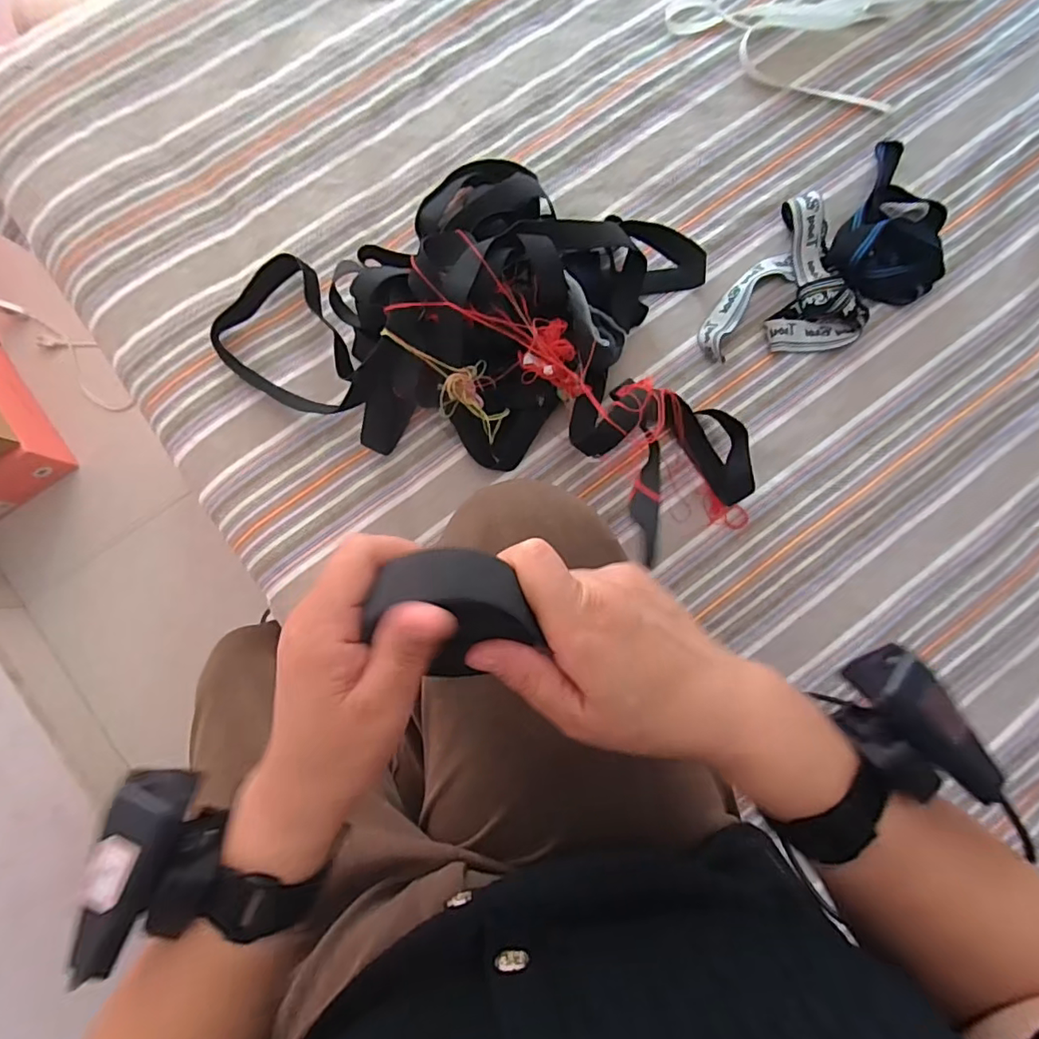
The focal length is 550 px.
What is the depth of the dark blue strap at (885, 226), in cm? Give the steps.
Edges: (902, 142), (839, 277)
Actual size ~ 15.3 cm
Size in pixels = sqrt((902 - 839)**2 + (277 - 142)**2) = 149 px
Depth = focal length * actual size / size in pixels = 550 * 15.3 / 149 = 56.5 cm
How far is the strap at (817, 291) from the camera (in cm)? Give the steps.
Edges: (704, 321), (868, 321)
Actual size ~ 16.7 cm
Size in pixels = 868 - 704 = 164 px
Depth = focal length * actual size / size in pixels = 550 * 16.7 / 164 = 56.0 cm
